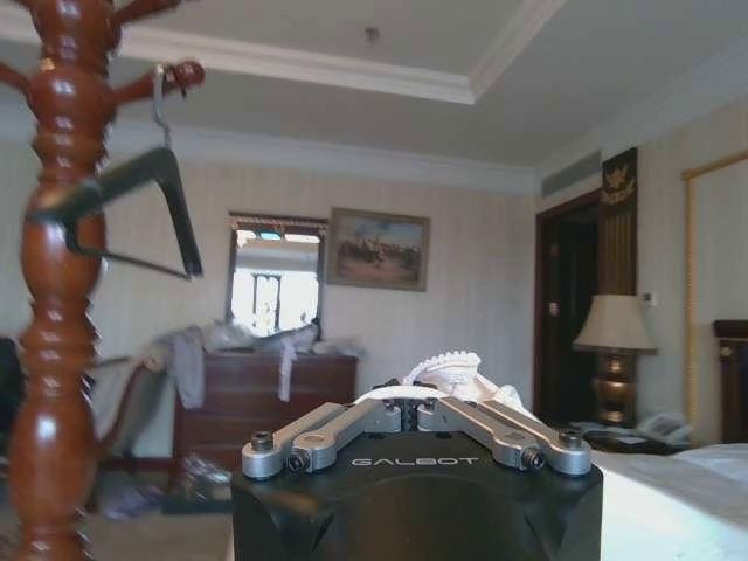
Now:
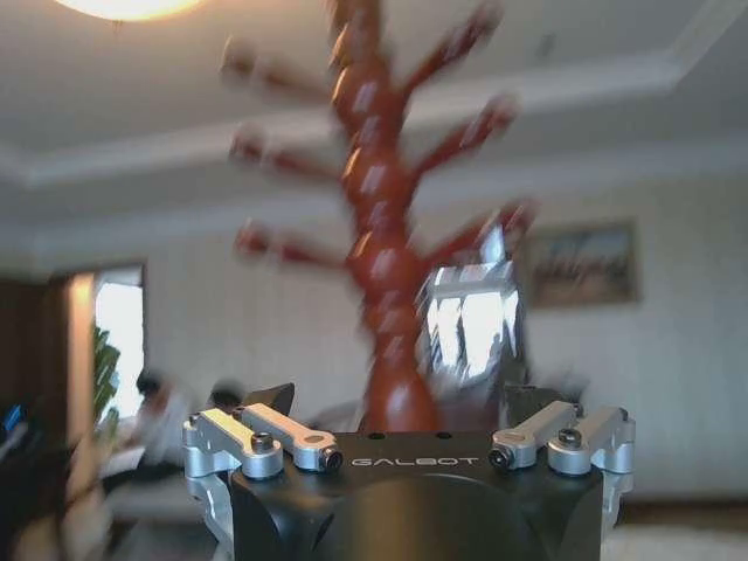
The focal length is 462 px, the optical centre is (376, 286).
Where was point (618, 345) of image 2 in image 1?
[400, 324]
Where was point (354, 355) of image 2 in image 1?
[145, 306]
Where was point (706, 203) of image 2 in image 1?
[484, 216]
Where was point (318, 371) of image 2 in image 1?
[99, 318]
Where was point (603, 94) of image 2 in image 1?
[414, 96]
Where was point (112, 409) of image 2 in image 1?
out of view
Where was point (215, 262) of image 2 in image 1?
out of view
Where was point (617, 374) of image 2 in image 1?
[395, 350]
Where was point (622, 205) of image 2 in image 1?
[422, 203]
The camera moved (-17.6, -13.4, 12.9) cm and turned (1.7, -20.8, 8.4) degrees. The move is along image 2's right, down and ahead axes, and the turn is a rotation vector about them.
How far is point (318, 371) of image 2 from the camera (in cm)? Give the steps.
Match in image 1: (99, 318)
Lens distortion: small
With the camera's turn undone = (99, 318) rotated by (-1.7, 20.8, -8.4) degrees = (300, 351)
Disparity in y = 351 − 371 = -20 px
Pixels from centre = 351 − 286 = 65 px
Depth = (focal length × move down − pixels from centre × move ahead) ÷ disparity = (462 × (-13.4) − 65 × 12.9) ÷ (-20) = (-6190.8 − 838.5) ÷ (-20) = -7029.3 ÷ (-20) = 351.5 cm
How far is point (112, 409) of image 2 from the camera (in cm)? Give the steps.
Match in image 1: out of view, so can't triangulate
Estimated depth ≈ 408.6 cm
